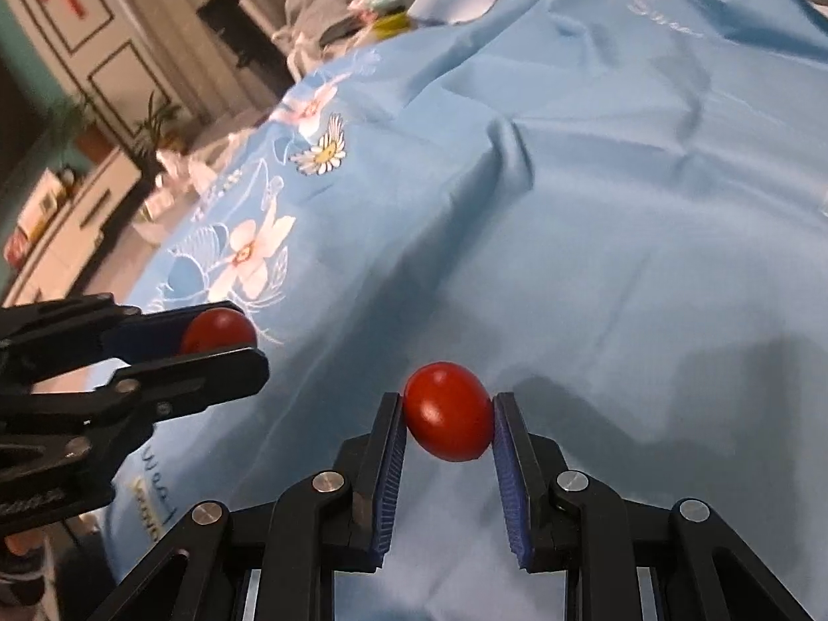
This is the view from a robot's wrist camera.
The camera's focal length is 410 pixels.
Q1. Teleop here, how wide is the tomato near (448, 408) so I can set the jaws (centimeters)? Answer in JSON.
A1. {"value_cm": 2.5}

